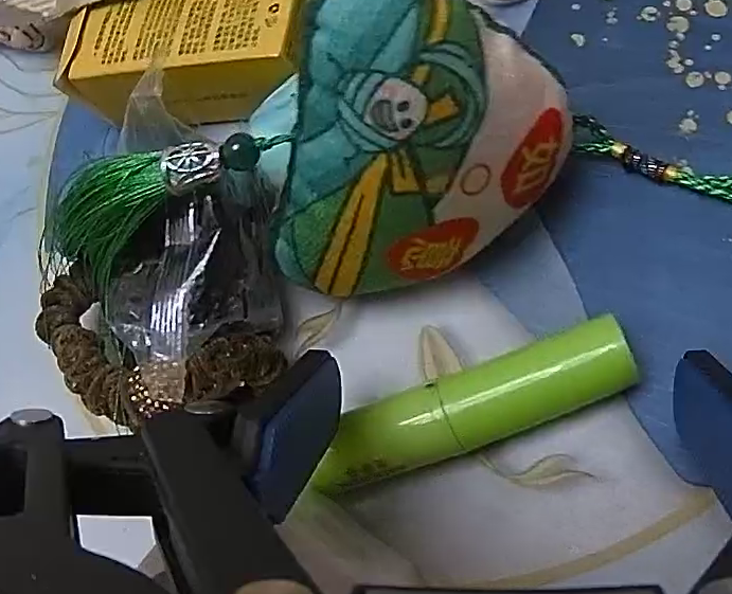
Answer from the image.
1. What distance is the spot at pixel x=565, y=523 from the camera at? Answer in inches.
6.5 in
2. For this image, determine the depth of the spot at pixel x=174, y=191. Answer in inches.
6.3 in
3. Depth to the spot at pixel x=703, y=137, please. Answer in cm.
17.9 cm
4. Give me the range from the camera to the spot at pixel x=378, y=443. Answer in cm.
17.4 cm
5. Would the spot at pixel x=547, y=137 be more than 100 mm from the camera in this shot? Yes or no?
Yes
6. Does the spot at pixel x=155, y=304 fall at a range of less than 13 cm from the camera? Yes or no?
No
